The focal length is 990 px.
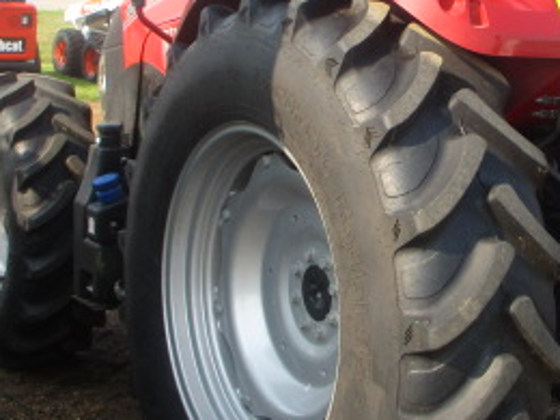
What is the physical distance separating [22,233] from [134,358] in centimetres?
107

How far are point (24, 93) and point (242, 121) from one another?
1.84m

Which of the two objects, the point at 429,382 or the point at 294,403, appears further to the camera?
the point at 294,403

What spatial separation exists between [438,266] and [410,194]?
5.6 inches

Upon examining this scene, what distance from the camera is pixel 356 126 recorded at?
6.34 ft

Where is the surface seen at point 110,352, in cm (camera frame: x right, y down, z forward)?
(-65, 55, 413)

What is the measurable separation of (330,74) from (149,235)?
0.93 metres

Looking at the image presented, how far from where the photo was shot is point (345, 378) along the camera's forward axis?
202cm

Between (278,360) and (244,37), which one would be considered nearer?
(244,37)

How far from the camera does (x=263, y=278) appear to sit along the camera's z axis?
275 cm

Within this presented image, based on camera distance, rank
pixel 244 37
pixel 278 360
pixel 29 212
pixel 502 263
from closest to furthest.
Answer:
pixel 502 263 → pixel 244 37 → pixel 278 360 → pixel 29 212

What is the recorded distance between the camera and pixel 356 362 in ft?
6.53

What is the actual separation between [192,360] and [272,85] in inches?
35.0

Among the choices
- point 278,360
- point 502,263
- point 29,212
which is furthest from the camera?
point 29,212

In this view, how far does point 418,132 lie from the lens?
1901 mm

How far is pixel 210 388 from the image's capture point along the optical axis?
2.70 m

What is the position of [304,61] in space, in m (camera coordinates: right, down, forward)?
(0.05, -0.31, 2.07)

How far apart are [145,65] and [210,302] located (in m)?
1.36

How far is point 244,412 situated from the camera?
8.73 feet

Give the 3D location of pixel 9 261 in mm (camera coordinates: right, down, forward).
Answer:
(-951, 176, 3767)

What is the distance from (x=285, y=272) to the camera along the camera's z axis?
2.69 metres

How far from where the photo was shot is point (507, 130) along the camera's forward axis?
6.25 feet

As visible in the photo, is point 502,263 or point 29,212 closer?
point 502,263
